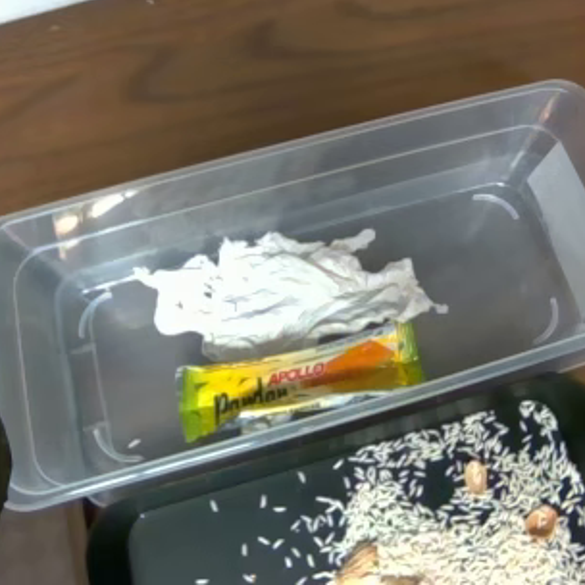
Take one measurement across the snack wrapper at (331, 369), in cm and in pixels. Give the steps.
Real size ≈ 13.6 cm
Opposite edges: (179, 406), (417, 349)
Size in pixels = √((417 - 179)² + (406 - 349)²) = 245 px
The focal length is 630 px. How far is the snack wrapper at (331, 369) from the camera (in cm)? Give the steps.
Distance = focal length × real size / size in pixels = 630 × 13.6 / 245 = 35.0 cm
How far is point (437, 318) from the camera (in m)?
0.379
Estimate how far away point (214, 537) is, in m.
0.338
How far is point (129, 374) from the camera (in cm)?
36.6
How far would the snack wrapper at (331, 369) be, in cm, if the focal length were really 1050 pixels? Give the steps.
Distance = focal length × real size / size in pixels = 1050 × 13.6 / 245 = 58.3 cm
